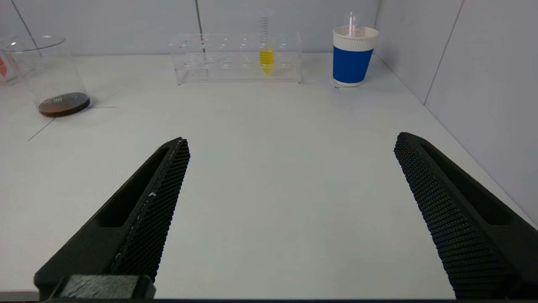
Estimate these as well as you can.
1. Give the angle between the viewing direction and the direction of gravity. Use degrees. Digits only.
53
